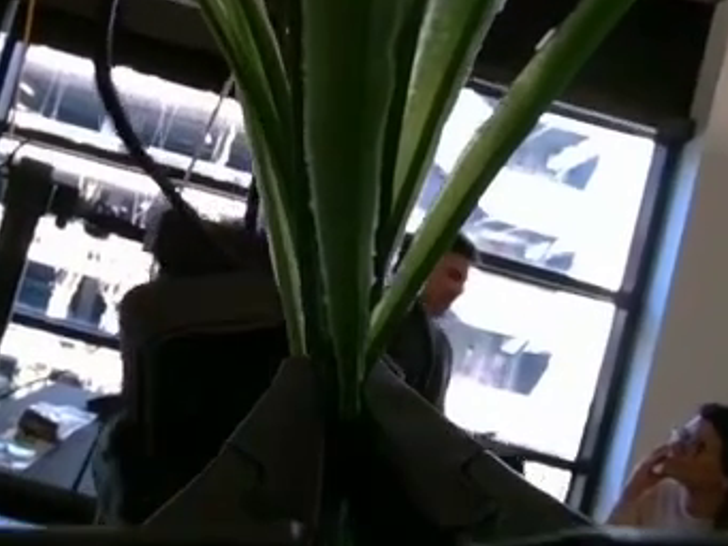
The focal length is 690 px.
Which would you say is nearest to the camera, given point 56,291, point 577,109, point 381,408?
point 381,408

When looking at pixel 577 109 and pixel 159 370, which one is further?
pixel 577 109

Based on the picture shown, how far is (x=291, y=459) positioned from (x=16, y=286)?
0.91 metres

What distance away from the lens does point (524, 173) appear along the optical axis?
3391 mm

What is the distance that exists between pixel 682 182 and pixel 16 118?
3013mm

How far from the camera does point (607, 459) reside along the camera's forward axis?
10.757 ft

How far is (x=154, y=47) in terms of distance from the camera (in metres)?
3.05

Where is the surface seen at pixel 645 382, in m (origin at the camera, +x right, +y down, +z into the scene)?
(1.194, 0.472, 3.144)

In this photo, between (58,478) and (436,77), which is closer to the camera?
(436,77)

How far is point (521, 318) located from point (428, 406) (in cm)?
340.0

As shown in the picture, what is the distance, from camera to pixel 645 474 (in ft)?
5.90

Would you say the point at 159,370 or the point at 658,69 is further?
the point at 658,69

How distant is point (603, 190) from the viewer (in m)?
3.43

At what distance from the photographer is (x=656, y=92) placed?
10.959 feet

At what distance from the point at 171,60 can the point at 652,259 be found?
7.811 ft

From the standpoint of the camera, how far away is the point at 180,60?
10.032 ft

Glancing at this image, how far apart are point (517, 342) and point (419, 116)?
3392 mm

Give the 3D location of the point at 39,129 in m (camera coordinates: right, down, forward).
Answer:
(-1.478, -0.657, 2.979)

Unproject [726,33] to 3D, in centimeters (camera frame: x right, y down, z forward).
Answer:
(156.9, -105.2, 321.9)

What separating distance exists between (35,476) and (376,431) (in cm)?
85.4

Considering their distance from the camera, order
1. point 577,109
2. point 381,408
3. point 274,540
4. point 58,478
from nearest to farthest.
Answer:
1. point 274,540
2. point 381,408
3. point 58,478
4. point 577,109

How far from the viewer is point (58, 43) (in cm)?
294.4

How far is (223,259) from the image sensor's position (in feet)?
0.84
